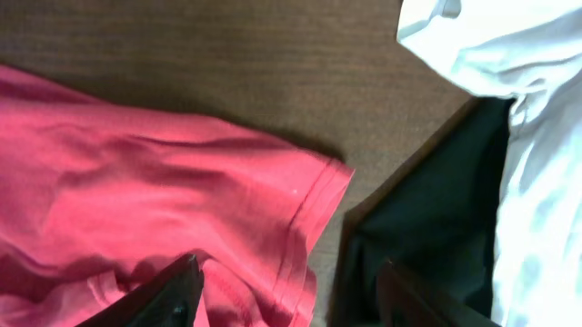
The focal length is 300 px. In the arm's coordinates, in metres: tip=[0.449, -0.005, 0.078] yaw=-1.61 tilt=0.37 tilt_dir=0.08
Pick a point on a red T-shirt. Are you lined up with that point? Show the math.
Red T-shirt: pixel (138, 185)
Spot straight below the gripper: (295, 214)
Gap right in the image ≈ -0.091 m
Gap up in the image ≈ 0.016 m
Image right, in the arm's axes = (cos(yaw), sin(yaw)) = (cos(-1.61), sin(-1.61)) = (-0.039, -0.999)
Image up, in the arm's axes = (-sin(yaw), cos(yaw)) = (0.999, -0.039)
Move = gap right * image right + gap up * image up = -0.091 * (-0.039, -0.999) + 0.016 * (0.999, -0.039) = (0.020, 0.090) m
Target = tip + move = (0.449, -0.005) + (0.020, 0.090) = (0.469, 0.085) m
Distance to move = sqrt(0.020^2 + 0.090^2) = 0.092 m
Lined up (within 0.02 m)? 0.092 >= 0.02, so no
